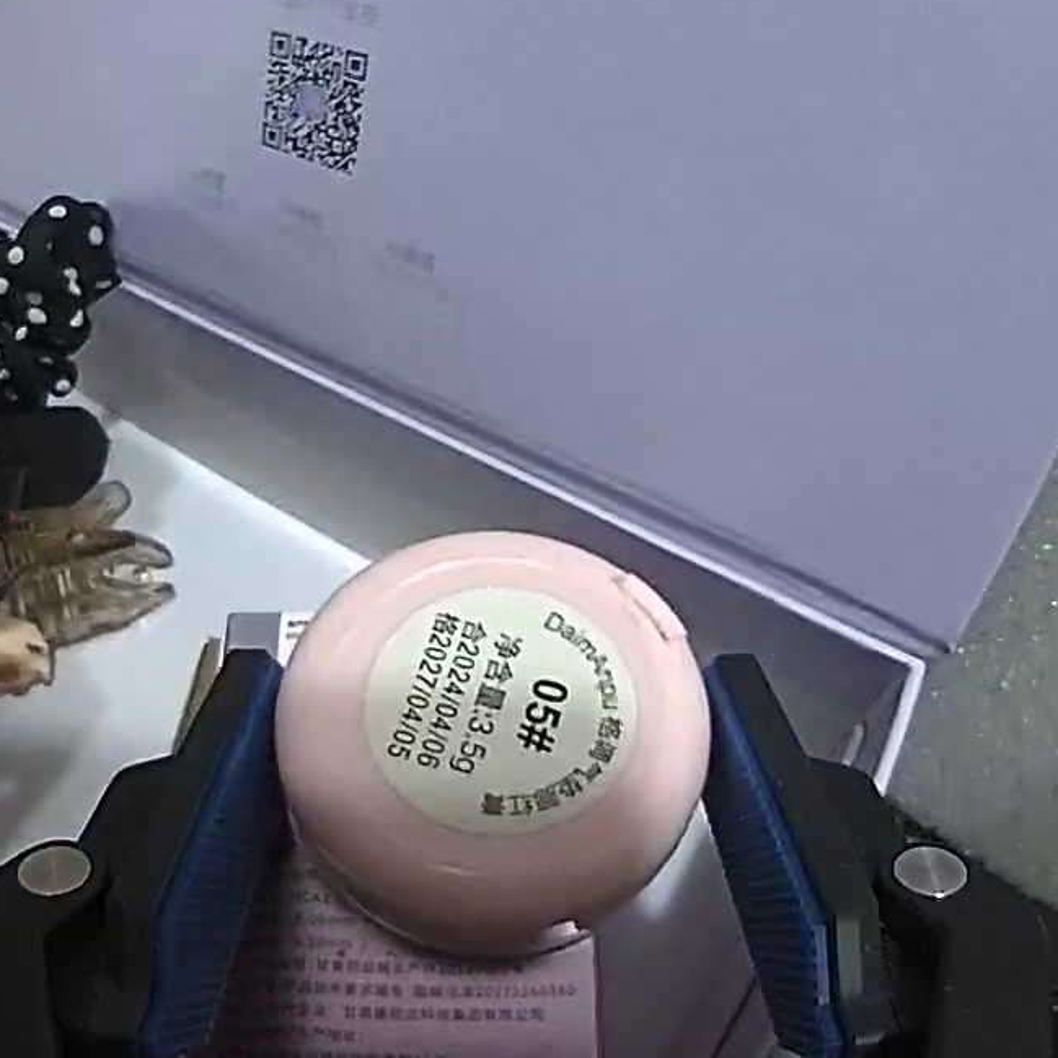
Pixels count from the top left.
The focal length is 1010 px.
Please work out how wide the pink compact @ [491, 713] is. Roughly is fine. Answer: 5 centimeters
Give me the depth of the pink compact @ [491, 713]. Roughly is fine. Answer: 10 centimeters
